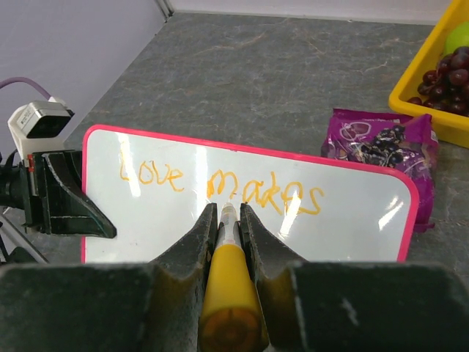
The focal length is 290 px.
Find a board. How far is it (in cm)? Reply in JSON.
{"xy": [334, 210], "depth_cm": 24.4}
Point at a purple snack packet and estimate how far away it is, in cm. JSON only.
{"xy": [401, 142], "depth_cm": 34.2}
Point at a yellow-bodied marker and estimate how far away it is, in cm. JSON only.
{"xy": [231, 322], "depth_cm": 6.5}
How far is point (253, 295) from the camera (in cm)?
6.4
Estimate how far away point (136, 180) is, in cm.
31.9
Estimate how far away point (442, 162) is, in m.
0.384
